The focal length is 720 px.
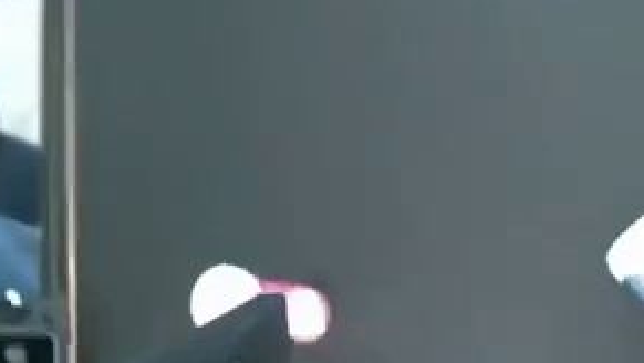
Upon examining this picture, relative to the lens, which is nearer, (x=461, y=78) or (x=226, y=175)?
(x=461, y=78)

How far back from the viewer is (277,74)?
36.8 centimetres

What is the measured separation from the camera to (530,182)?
0.290 metres

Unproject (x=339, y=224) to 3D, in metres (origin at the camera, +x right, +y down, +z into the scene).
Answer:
(0.009, 0.020, 0.332)

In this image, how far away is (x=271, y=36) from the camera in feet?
1.232

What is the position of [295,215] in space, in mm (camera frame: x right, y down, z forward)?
(-11, 16, 344)

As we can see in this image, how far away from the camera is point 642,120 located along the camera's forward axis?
272 mm

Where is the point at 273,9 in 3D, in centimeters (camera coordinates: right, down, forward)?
(-2.2, -8.6, 37.8)

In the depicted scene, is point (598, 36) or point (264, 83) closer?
point (598, 36)

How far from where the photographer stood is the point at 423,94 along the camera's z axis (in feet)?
1.066

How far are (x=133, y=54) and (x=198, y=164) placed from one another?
3.18 inches

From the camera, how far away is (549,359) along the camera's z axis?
0.270 meters

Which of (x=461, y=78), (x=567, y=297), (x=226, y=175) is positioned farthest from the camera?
(x=226, y=175)

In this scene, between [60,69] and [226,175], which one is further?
[60,69]

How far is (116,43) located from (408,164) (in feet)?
0.634

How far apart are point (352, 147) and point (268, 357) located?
240 millimetres

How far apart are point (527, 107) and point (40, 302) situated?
0.894 ft

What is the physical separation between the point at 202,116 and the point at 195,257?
7.2 centimetres

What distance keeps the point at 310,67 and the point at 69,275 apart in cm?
16.8

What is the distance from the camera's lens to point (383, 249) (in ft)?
1.043

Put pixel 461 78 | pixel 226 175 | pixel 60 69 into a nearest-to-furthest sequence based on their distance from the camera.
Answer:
pixel 461 78
pixel 226 175
pixel 60 69

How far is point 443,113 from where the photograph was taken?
1.042ft

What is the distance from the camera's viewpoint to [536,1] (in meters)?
0.307
